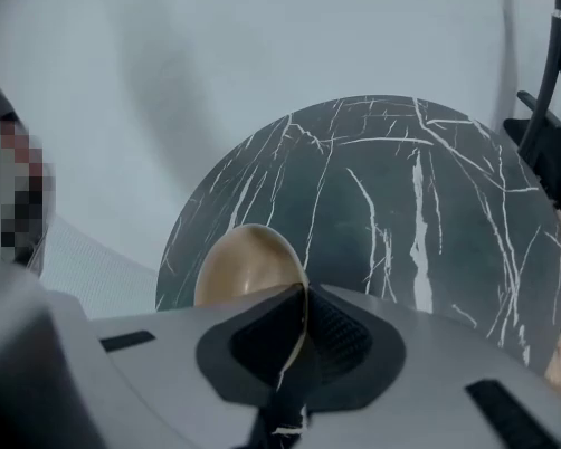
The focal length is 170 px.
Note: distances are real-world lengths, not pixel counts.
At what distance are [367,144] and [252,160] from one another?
29.5 cm

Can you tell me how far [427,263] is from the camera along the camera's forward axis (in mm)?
148

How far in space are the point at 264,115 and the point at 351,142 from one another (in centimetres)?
34.2

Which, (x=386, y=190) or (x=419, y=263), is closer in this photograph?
(x=419, y=263)

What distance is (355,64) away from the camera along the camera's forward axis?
328 millimetres

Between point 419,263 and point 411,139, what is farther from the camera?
point 411,139

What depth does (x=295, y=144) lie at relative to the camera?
0.379m

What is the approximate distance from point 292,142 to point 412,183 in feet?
0.975

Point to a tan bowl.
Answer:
[241,263]

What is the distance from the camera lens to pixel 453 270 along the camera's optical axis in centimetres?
12.8

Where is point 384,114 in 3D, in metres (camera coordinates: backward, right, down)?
(-0.287, 0.234, -0.248)

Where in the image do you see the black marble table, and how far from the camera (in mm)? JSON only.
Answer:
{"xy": [415, 207], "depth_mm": 181}

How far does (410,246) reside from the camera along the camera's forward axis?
0.546 ft

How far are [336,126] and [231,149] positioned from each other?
0.380 meters

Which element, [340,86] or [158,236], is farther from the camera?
[158,236]

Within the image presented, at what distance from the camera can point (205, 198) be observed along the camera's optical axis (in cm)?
45.4

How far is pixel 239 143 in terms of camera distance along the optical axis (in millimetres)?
554

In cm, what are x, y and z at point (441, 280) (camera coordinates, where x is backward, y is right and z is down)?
(-13.2, 17.0, 6.8)

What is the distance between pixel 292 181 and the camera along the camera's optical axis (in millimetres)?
318
